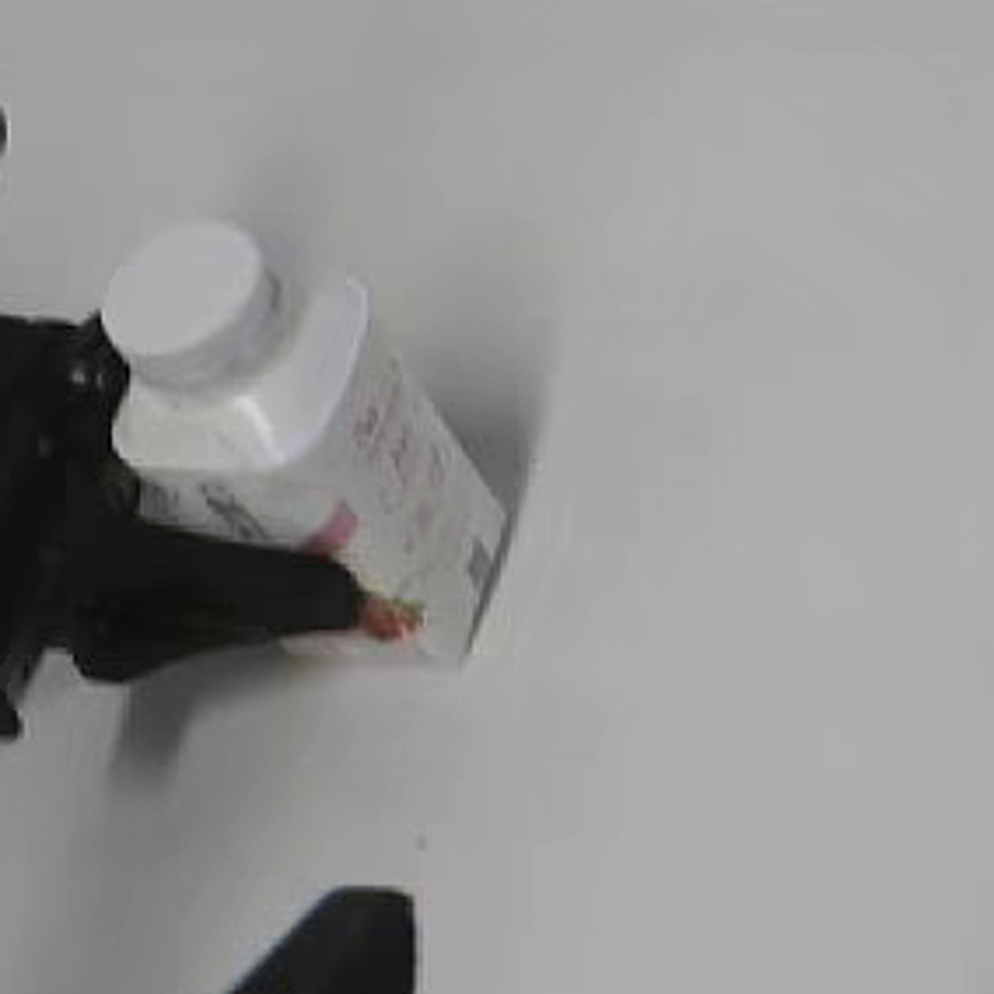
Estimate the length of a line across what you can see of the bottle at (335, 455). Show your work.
Physical size ≈ 12.5 cm
Edge pixels: (105, 297), (491, 563)
Size in the image = √((491 - 105)² + (563 - 297)²) = 469 px
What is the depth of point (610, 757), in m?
0.446
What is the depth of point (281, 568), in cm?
42.7
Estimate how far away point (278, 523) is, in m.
0.415
